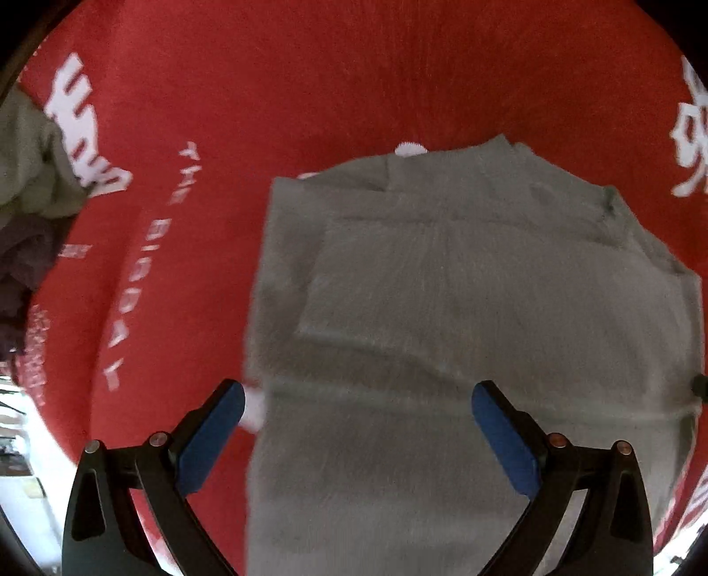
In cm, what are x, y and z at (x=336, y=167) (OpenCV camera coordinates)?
(-1.6, -11.4, 21.4)

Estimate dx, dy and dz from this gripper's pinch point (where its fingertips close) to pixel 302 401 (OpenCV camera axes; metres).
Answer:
(-0.030, 0.025, 0.022)

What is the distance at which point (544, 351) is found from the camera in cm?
14.5

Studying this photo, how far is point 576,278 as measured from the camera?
0.16m

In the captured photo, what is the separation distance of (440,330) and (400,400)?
0.05 m

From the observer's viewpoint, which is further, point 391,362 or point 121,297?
point 121,297

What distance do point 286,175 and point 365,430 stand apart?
22.5 cm

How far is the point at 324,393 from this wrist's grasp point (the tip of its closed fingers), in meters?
0.03

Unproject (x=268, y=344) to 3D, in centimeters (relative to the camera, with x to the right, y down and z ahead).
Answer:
(-5.3, 2.7, 16.2)

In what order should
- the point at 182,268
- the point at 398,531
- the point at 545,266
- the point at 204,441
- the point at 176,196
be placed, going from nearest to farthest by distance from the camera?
the point at 204,441, the point at 398,531, the point at 545,266, the point at 182,268, the point at 176,196

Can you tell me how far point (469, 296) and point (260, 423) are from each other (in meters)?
0.16

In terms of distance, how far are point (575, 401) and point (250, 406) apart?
22.1cm

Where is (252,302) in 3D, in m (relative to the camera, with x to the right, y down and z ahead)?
(-0.068, 0.001, 0.175)

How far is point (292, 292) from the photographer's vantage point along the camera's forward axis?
0.17 m

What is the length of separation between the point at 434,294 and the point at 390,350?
0.04m

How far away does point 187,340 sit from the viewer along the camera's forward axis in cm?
18.8

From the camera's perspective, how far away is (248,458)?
5.92 inches

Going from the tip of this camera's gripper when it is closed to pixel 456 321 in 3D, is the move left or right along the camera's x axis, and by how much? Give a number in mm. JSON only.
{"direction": "right", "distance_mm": 63}

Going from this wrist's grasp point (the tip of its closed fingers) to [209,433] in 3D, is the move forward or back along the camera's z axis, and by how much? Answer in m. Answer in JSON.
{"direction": "back", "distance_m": 0.053}

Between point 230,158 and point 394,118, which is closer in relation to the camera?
point 394,118

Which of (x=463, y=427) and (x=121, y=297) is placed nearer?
(x=463, y=427)

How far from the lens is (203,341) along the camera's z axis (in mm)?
186

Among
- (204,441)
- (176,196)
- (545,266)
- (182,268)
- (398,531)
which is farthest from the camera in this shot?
(176,196)

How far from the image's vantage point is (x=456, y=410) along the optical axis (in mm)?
141

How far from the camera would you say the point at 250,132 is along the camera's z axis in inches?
8.67

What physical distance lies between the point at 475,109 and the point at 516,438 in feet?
0.72

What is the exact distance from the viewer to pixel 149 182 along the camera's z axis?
292mm
